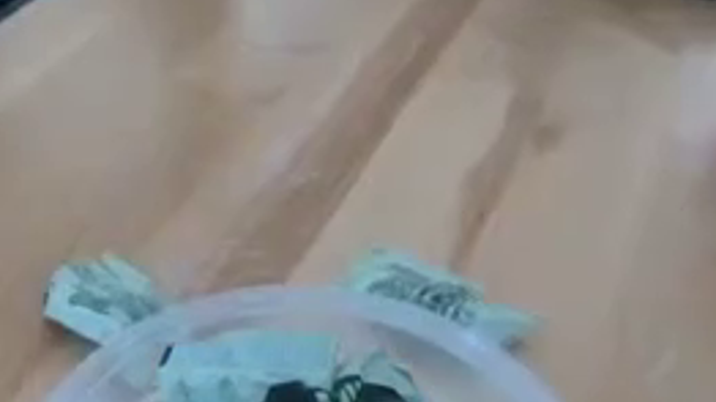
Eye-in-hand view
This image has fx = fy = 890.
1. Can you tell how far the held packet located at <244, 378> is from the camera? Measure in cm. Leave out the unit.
11.3
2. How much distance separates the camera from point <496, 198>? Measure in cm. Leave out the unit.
31.0
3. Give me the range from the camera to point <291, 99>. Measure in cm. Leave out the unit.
34.8
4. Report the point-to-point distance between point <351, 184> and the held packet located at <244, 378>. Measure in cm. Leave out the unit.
19.9
